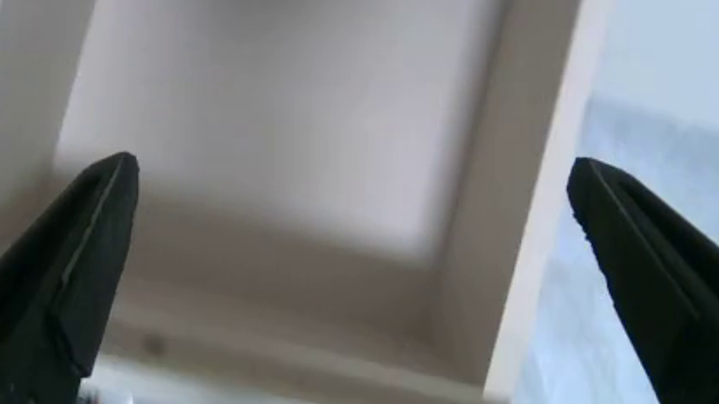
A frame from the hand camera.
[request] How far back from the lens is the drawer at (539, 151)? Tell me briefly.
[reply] Looks like 34.2cm.
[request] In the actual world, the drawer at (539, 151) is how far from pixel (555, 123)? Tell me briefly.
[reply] 1.8cm or so.
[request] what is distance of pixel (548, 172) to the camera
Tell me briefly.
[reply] Estimated at 33.6cm.
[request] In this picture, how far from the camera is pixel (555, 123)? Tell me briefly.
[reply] I'd estimate 33.7cm.
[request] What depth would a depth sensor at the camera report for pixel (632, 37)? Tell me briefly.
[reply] The camera is 55.1cm from pixel (632, 37).
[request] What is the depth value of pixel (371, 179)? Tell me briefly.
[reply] The depth is 46.3cm.
